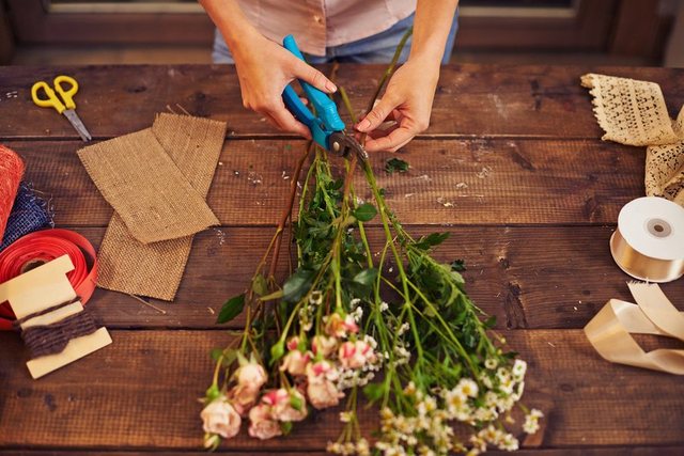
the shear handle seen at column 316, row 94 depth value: 1.50 m
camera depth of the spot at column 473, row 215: 1.57 m
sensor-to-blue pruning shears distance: 1.48 m
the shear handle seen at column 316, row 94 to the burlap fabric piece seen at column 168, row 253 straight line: 0.30 m
